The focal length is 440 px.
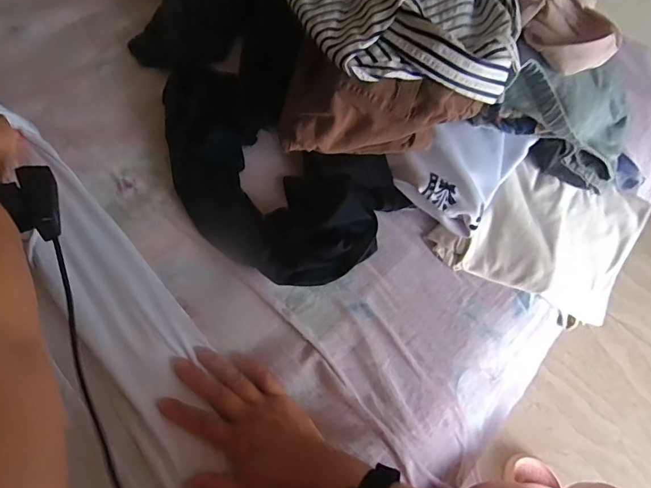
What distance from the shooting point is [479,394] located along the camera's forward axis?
514 mm

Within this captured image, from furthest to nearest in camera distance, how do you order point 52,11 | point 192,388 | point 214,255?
1. point 52,11
2. point 214,255
3. point 192,388

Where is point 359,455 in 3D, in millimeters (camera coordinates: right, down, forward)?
(31, 213, 443)

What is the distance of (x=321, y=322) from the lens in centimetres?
47.9

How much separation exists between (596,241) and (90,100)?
0.677 m

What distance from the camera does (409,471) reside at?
0.441 metres

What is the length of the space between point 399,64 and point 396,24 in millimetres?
48

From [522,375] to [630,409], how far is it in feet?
2.085

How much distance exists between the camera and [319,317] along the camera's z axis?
481 millimetres

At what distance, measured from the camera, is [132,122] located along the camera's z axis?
0.531 m

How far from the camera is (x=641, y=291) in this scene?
4.038ft

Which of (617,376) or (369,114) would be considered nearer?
(369,114)

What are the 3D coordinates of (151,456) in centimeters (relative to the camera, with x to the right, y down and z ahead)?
(-16.5, 20.0, 38.5)

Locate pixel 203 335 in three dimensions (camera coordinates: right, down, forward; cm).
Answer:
(-13.3, 9.9, 45.1)

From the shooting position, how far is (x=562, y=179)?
0.603m

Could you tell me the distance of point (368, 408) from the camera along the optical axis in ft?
1.491

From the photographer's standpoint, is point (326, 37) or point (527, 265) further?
point (527, 265)

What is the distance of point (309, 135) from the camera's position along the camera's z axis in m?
0.444

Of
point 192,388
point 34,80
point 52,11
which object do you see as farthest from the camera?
point 52,11

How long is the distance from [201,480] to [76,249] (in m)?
0.273

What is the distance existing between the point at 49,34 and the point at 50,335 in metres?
0.446

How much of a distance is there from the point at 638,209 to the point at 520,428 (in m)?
0.542
